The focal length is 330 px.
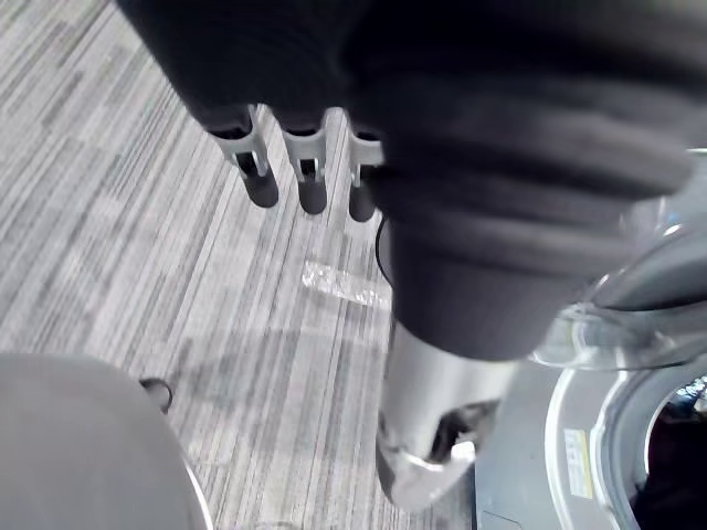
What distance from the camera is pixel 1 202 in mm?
476

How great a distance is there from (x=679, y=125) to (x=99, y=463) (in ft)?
0.881

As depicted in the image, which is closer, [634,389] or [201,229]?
[634,389]

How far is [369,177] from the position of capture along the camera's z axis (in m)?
0.066

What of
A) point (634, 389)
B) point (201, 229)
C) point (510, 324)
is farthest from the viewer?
point (201, 229)

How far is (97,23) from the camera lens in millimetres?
636

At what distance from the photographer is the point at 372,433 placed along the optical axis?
0.598 m

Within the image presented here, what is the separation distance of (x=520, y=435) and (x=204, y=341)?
1.767 ft

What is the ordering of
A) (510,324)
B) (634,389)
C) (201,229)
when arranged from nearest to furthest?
(510,324) < (634,389) < (201,229)

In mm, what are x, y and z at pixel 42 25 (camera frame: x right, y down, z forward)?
(-576, -455, 586)

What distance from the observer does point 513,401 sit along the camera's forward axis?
583 mm

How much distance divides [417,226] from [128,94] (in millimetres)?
781

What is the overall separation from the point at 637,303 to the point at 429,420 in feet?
1.196

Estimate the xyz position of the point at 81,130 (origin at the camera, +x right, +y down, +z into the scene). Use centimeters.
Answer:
(-46.9, -24.5, 55.8)

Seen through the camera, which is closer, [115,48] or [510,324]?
[510,324]

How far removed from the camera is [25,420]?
0.173m

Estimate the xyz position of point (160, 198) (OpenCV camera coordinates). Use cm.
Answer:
(-34.5, -13.5, 57.7)

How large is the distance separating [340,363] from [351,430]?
114 mm

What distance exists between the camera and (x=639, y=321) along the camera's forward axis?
375 millimetres

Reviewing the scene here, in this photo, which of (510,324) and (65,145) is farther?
(65,145)

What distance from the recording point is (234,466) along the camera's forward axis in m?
0.496

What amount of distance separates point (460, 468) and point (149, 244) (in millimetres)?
580

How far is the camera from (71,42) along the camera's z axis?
1.969 feet
